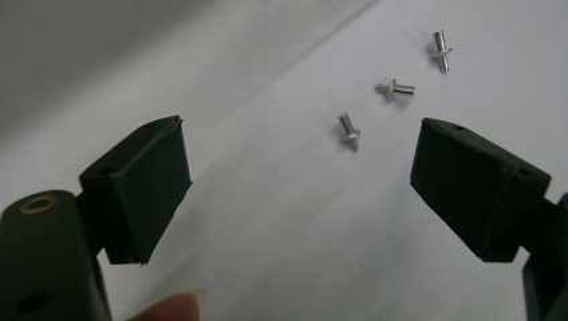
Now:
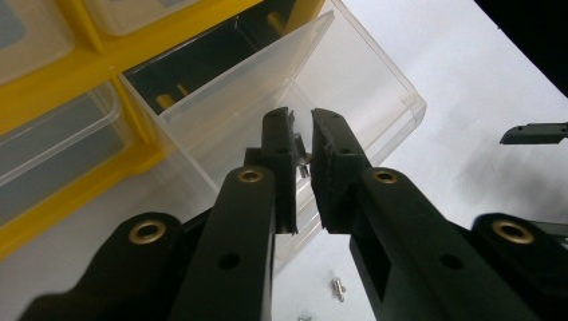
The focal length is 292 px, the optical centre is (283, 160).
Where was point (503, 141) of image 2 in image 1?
out of view
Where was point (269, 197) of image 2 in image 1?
on the gripper
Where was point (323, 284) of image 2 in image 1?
[411, 50]
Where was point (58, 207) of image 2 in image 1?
out of view
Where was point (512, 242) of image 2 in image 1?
on the gripper
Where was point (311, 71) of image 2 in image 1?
out of view
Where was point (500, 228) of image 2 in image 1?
on the gripper
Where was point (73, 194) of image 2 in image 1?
out of view
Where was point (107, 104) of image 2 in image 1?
out of view
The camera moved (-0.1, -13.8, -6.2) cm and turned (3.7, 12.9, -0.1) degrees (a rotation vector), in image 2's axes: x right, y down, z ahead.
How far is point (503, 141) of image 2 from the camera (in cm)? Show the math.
Match in image 1: out of view, so can't triangulate
Depth ≈ 25.4 cm
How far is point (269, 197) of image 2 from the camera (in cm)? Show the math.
Match in image 1: it moves with the camera, so can't triangulate
Depth ≈ 7.3 cm
